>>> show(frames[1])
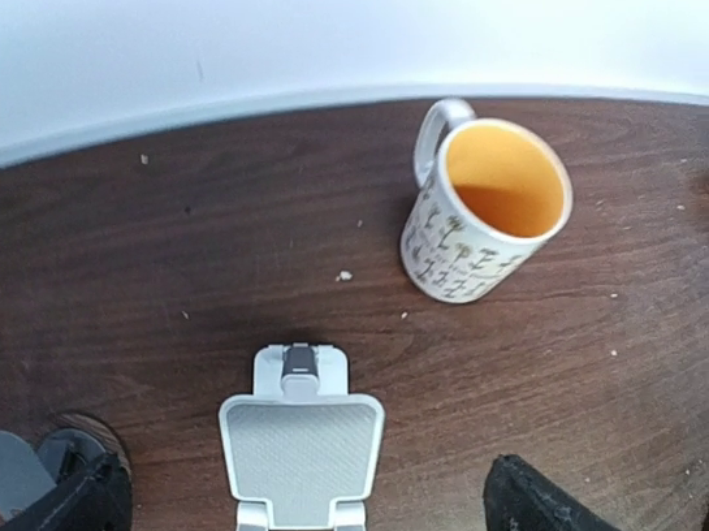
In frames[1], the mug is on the right.
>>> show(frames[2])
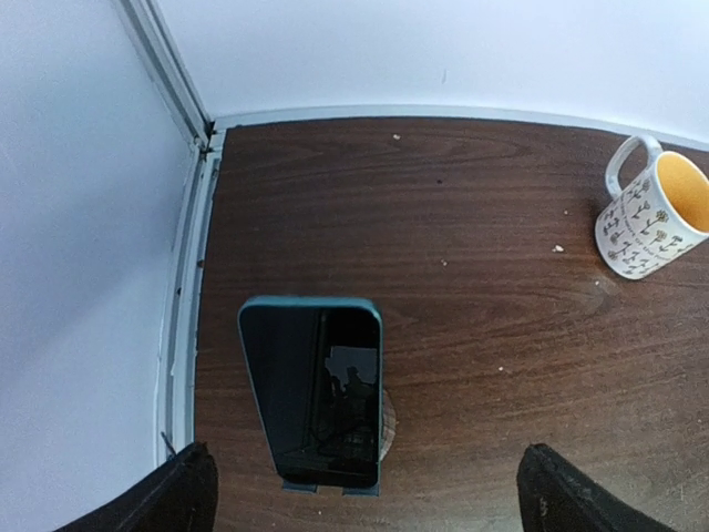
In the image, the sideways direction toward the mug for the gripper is right.
